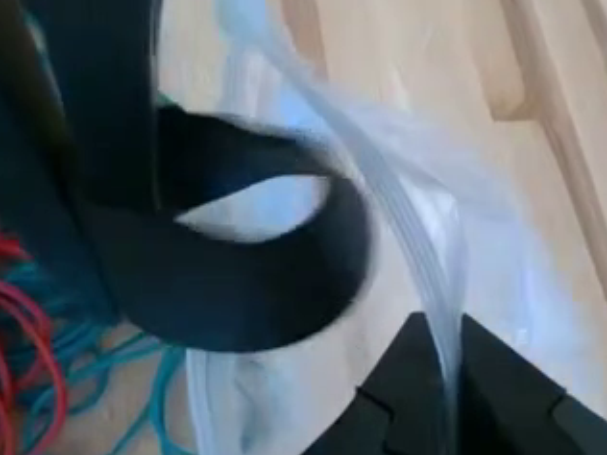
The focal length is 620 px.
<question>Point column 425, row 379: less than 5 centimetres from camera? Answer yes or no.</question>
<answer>No.</answer>
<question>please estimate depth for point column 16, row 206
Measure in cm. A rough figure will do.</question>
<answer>9 centimetres.</answer>
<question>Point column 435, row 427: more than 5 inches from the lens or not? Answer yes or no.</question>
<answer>No.</answer>
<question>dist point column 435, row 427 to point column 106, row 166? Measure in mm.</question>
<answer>54 millimetres.</answer>
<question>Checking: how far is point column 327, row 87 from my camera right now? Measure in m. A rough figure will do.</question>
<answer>0.27 metres.</answer>
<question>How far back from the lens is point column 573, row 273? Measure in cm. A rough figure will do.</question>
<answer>25 centimetres.</answer>
